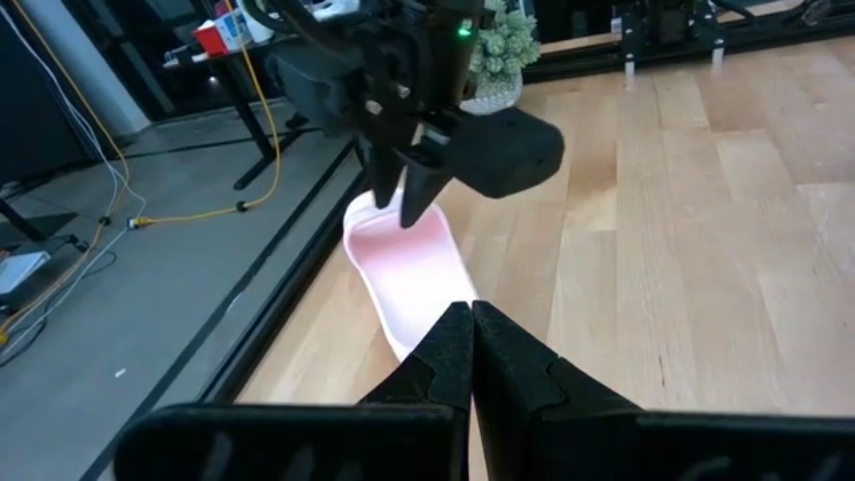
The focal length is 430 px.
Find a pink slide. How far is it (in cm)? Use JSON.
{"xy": [408, 261], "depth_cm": 41.4}
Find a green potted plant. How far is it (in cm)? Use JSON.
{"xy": [505, 52], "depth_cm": 54.3}
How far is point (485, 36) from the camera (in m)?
0.542
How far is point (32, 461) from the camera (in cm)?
158.3
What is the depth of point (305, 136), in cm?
329.9
